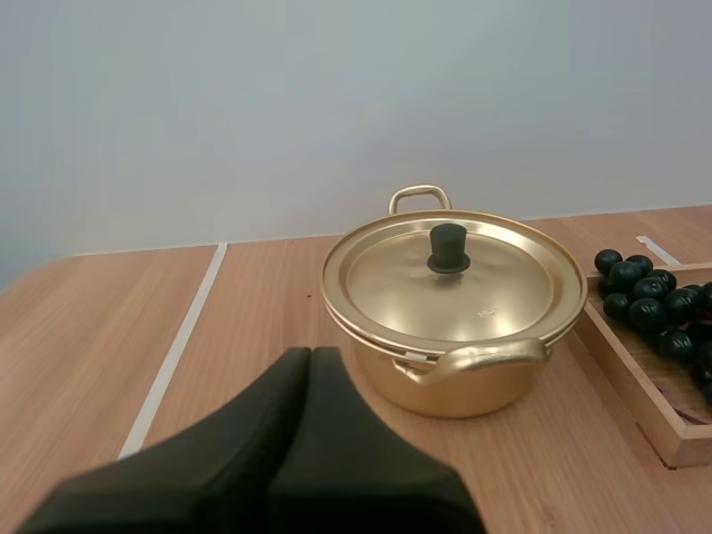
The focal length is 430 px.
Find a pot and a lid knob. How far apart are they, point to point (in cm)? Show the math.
Pot: at (456, 300), depth ≈ 25.8 cm
Lid knob: at (448, 260), depth ≈ 27.8 cm
Difference in the image plane ≈ 2.4 cm
Depth difference = 27.8 - 25.8 = 2.0 cm
Total distance = √(difference in the image plane² + depth difference²) = √(2.4² + 2.0²) = 3.1 cm
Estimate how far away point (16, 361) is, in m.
0.351
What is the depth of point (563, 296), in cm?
25.7
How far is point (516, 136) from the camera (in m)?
0.450
